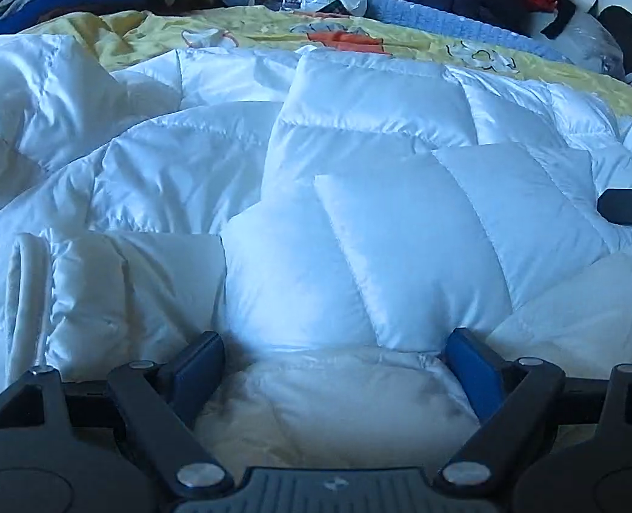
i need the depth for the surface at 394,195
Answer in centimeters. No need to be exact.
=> 16
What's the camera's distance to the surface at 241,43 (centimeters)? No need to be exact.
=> 39
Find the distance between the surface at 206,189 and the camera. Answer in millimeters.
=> 177
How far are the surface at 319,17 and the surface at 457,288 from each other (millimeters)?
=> 504
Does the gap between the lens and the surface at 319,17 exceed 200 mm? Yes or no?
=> Yes.
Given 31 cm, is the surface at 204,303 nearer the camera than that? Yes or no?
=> Yes.
